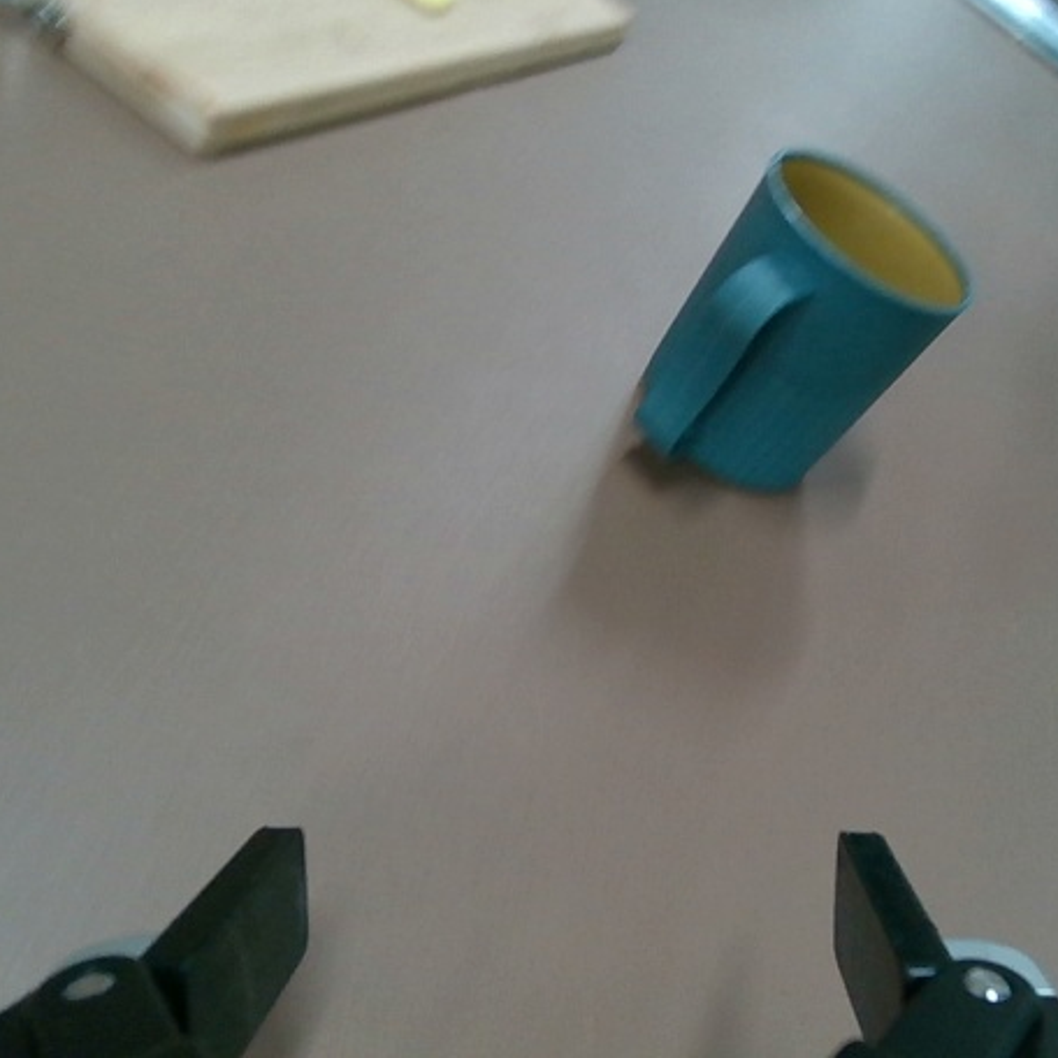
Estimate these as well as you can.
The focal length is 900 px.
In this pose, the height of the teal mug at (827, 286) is 94 mm.
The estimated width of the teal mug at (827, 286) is 73 mm.
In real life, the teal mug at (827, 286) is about 117 mm long.
